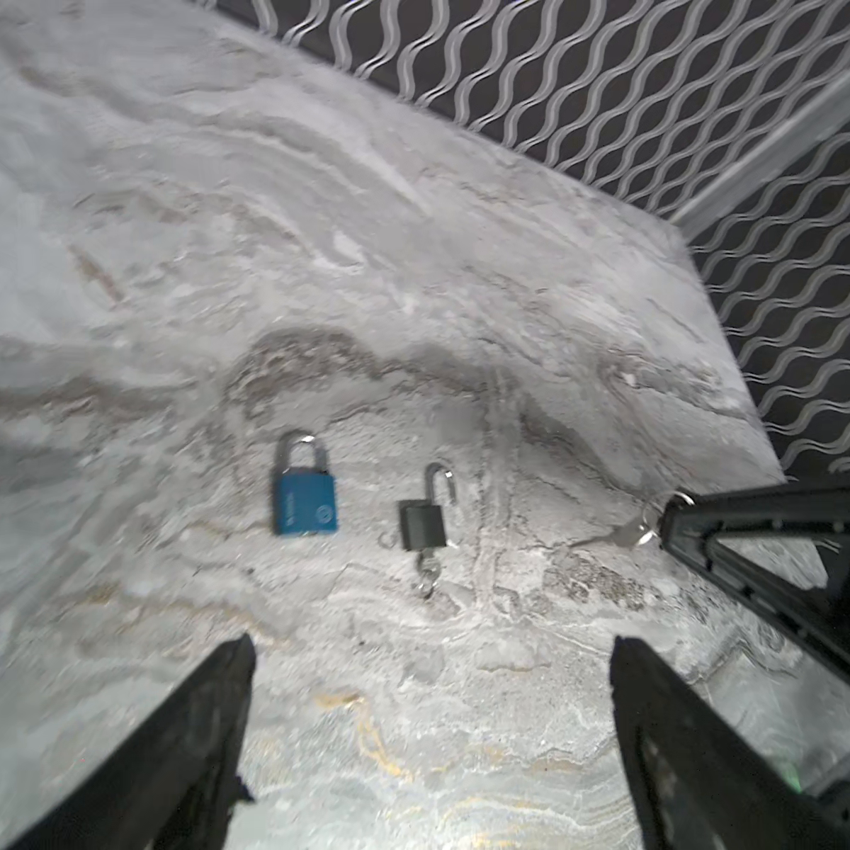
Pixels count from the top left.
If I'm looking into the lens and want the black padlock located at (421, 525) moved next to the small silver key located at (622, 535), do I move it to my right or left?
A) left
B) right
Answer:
A) left
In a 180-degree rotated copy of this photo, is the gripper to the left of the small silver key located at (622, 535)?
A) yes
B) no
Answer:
B) no
